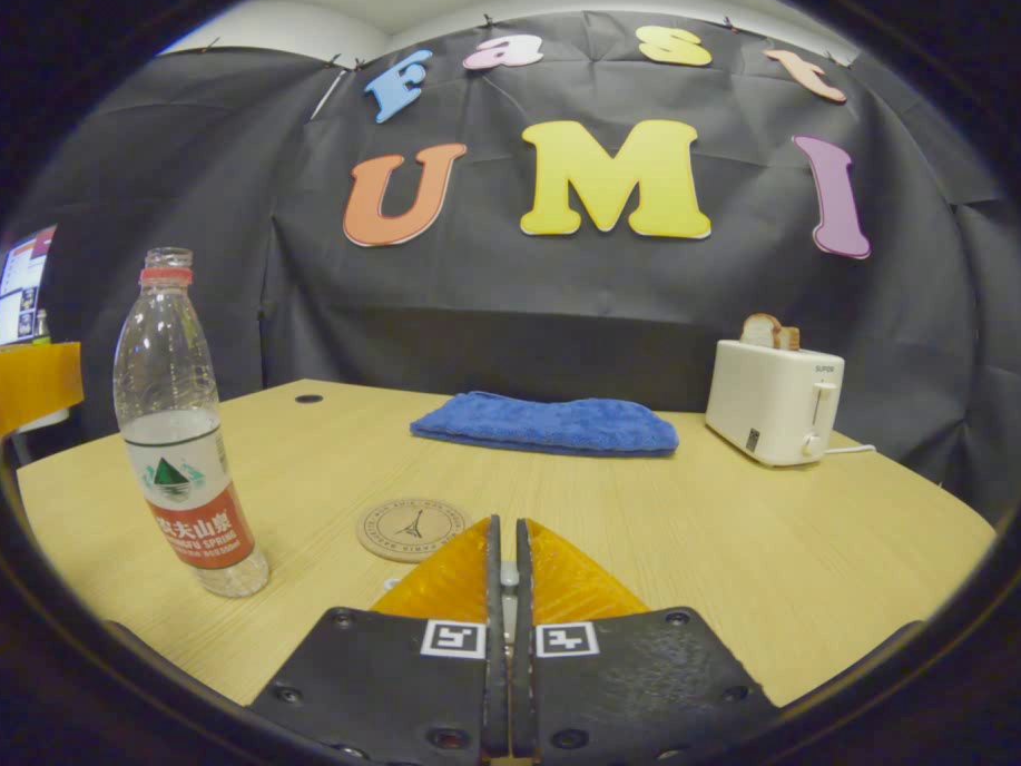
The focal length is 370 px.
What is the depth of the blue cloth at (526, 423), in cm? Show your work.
Physical span ≈ 36.1 cm
Endpoints: (422, 417), (675, 432)
Apparent span = √((675 - 422)² + (432 - 417)²) = 253 px
Depth = focal length × physical span / apparent span = 370 × 36.1 / 253 = 52.8 cm
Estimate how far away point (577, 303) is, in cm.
68.1
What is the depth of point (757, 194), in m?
0.482
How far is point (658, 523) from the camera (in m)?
0.283
